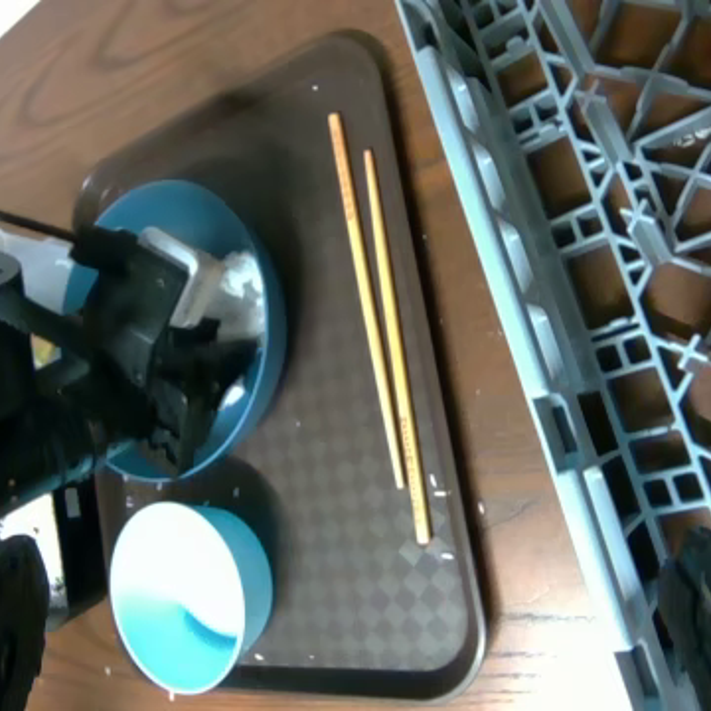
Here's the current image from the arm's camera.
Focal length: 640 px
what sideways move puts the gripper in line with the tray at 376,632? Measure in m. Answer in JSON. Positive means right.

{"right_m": 0.017}

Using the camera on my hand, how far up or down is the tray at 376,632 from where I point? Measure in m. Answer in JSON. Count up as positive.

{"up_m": -0.241}

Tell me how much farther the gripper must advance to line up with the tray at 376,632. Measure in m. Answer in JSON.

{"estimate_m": 0.208}

